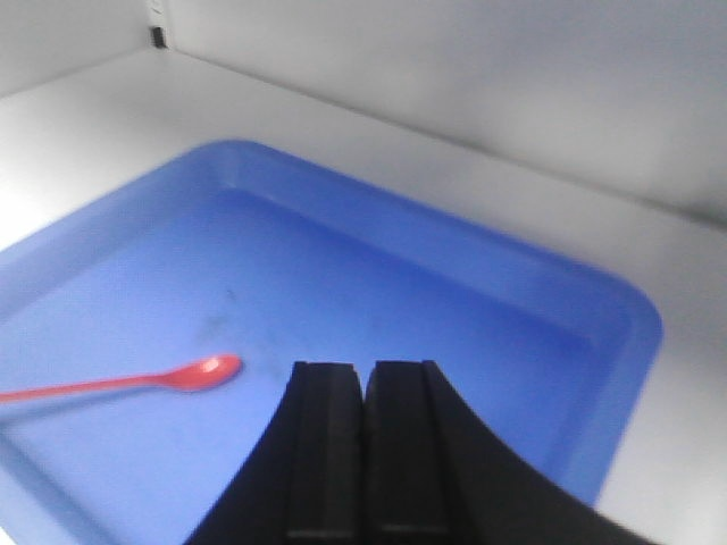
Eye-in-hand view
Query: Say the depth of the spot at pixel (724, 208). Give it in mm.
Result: About 379 mm from the camera.
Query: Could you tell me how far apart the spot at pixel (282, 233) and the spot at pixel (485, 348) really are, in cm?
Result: Around 15.4 cm.
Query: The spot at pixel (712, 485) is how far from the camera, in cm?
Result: Looks like 24.1 cm.
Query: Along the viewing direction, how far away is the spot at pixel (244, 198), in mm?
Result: Looks like 403 mm.
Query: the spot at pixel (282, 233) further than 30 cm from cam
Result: Yes
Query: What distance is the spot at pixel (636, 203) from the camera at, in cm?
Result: Approximately 40.6 cm.
